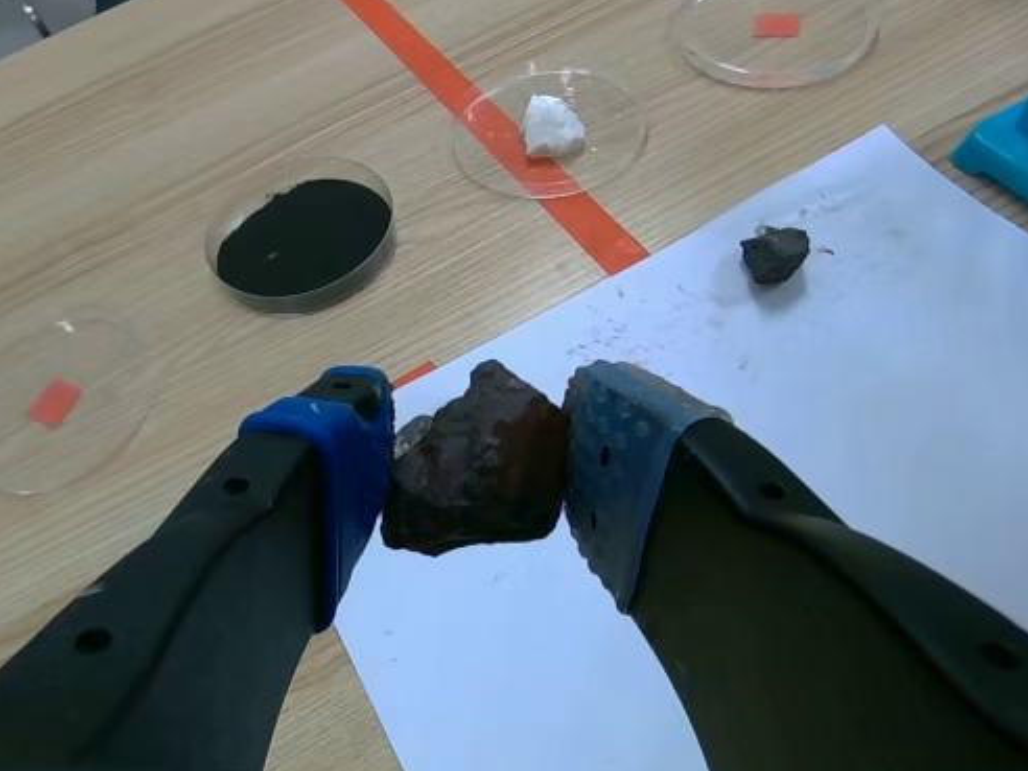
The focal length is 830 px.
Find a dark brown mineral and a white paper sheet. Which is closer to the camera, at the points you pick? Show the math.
Dark brown mineral: pixel (477, 481), depth ≈ 13.7 cm
White paper sheet: pixel (901, 372), depth ≈ 28.9 cm
Depths: 13.7 < 28.9
Closer to the camera: dark brown mineral
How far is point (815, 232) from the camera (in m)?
0.33
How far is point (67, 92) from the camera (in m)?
0.49
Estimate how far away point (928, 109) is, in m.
0.36
